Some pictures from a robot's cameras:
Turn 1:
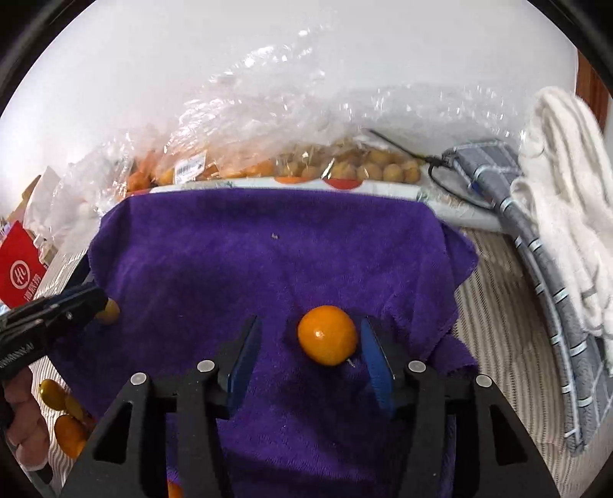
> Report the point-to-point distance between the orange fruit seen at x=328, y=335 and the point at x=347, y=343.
11 mm.
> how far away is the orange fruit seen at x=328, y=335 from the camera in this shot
112 mm.
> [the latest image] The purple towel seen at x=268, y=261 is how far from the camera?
178 mm.
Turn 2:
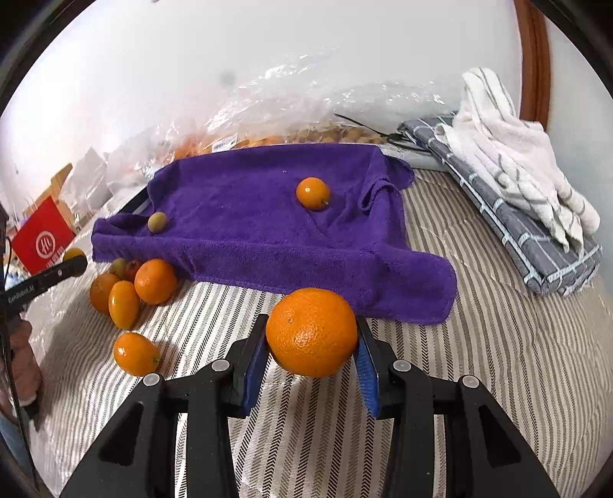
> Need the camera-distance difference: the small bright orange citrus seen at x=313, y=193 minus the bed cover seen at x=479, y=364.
103 mm.
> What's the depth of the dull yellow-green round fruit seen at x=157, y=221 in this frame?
229 mm.
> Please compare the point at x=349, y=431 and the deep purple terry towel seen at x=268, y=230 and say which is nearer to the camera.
The point at x=349, y=431.
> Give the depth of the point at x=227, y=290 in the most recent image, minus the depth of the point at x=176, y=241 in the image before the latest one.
-28 mm.
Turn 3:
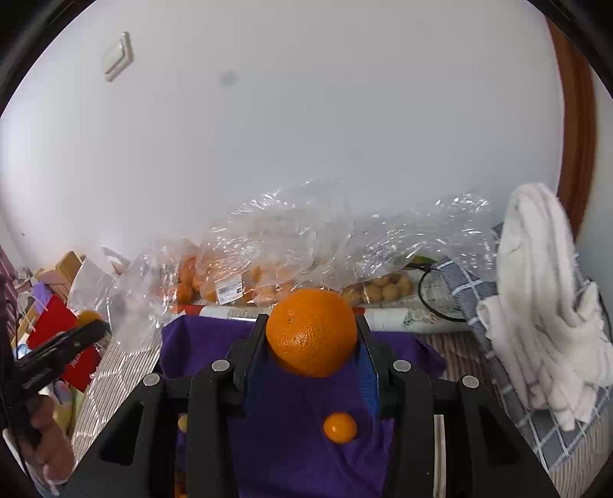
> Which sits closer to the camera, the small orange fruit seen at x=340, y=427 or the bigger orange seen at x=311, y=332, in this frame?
The bigger orange.
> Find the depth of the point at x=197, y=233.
428 mm.
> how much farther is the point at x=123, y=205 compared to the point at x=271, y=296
86 mm.
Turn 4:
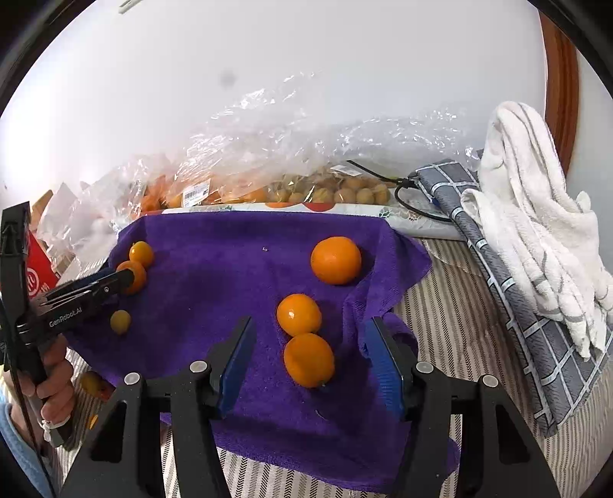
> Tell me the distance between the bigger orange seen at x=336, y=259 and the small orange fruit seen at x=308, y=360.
83 mm.
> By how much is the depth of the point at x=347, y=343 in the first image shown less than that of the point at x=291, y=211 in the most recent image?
127 mm.
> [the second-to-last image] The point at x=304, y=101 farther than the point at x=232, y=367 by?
188 mm.
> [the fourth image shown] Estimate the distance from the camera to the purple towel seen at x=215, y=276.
225 mm.
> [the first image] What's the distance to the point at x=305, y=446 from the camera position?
96 mm.
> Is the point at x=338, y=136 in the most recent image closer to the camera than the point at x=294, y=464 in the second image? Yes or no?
No.
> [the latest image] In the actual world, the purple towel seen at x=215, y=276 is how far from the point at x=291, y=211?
102 mm.
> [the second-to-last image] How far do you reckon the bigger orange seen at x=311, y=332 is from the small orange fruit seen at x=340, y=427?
153 mm.
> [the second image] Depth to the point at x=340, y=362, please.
93 mm.
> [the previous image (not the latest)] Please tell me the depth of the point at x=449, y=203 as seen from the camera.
250 mm.
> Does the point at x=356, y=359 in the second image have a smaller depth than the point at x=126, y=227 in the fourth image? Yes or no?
Yes.
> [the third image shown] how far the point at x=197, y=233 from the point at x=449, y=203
435 mm.
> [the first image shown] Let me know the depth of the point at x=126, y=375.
119 mm.
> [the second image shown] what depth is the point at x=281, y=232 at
208 mm.
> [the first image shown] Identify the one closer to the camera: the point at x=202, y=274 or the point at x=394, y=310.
The point at x=394, y=310.
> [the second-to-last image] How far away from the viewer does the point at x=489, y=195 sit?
291 mm.
